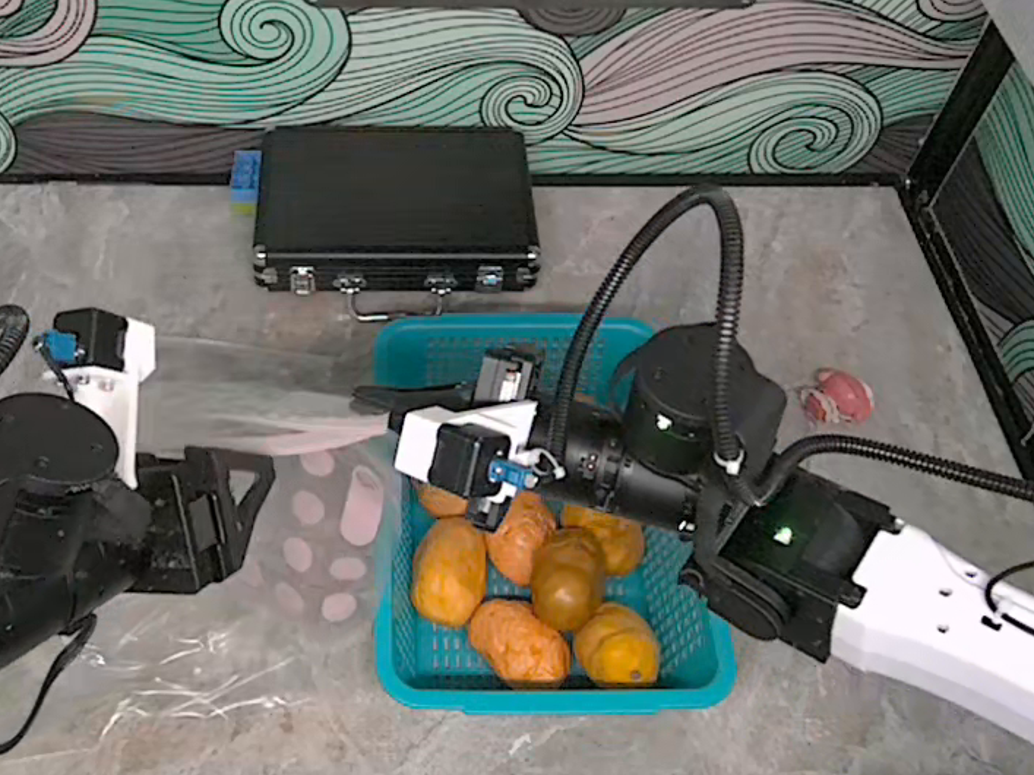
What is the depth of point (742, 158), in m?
1.269
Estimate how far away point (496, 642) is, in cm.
84.2
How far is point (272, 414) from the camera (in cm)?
62.9
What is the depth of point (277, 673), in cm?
87.1
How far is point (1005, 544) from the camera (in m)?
0.949
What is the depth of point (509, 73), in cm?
117.5
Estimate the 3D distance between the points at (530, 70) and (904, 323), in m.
0.478
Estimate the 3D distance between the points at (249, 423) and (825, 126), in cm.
88.8
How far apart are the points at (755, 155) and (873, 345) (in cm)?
27.9
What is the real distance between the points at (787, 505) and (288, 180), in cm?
73.1
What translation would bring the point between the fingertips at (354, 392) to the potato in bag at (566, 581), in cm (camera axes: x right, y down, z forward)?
16.2, 17.0, 20.0
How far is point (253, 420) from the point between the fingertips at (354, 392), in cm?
6.2
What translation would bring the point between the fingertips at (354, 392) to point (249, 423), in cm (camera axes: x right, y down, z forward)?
-6.2, 1.8, -0.2
